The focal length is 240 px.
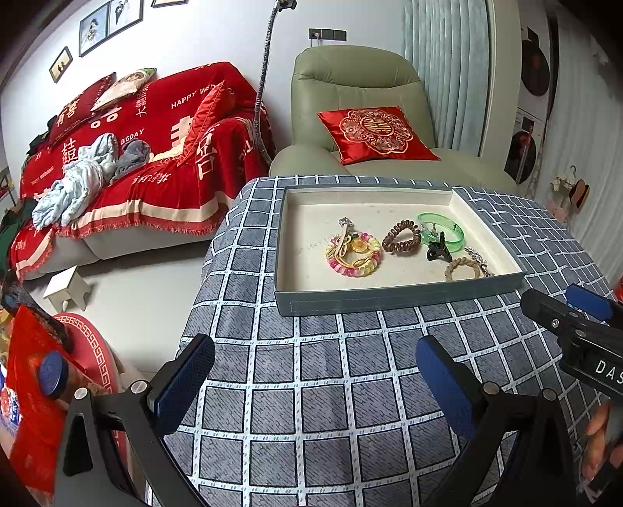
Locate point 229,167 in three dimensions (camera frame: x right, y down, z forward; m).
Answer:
(-0.293, -0.344, 0.748)

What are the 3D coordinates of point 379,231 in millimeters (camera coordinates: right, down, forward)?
(87, -47, 308)

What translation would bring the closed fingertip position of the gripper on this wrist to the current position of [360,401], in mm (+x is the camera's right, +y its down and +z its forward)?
(35, 66, 28)

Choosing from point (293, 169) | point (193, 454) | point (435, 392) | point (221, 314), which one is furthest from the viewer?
point (293, 169)

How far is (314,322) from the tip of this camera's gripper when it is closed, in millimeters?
85

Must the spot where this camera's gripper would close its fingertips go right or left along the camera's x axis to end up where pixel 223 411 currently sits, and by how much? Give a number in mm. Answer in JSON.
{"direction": "left", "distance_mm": 70}

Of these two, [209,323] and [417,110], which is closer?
[209,323]

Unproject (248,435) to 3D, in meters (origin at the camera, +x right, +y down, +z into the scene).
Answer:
(-0.048, 0.124, 0.140)

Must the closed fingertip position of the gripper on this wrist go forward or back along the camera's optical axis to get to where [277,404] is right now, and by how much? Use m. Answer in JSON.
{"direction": "forward", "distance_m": 0.030}

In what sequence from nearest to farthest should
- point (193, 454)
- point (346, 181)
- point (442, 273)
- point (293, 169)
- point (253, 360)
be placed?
point (193, 454) < point (253, 360) < point (442, 273) < point (346, 181) < point (293, 169)

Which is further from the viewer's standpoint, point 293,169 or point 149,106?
point 149,106

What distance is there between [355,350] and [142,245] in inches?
44.28

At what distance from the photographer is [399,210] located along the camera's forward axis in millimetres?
352

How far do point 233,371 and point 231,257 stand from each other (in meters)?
0.139

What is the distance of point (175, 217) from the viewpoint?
32.37 inches

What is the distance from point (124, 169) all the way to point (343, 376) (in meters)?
1.386

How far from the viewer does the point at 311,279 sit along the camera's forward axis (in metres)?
0.249

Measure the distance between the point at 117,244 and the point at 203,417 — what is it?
3.783ft

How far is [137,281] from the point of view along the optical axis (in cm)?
101.5

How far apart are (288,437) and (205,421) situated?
66 mm

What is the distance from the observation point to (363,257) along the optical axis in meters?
0.247

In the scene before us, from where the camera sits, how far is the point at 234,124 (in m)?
0.706

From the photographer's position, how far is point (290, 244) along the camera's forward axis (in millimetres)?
291

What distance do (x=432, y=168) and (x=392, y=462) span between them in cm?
88.5

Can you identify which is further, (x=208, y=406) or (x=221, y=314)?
(x=221, y=314)

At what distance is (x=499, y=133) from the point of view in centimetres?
88.1

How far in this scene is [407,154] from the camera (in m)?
0.807
